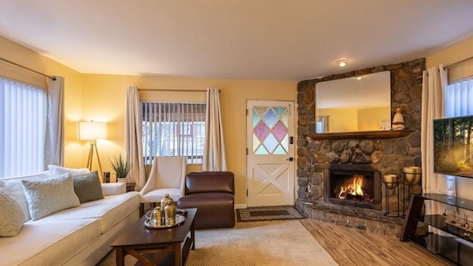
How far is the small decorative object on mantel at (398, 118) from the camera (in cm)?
343.4
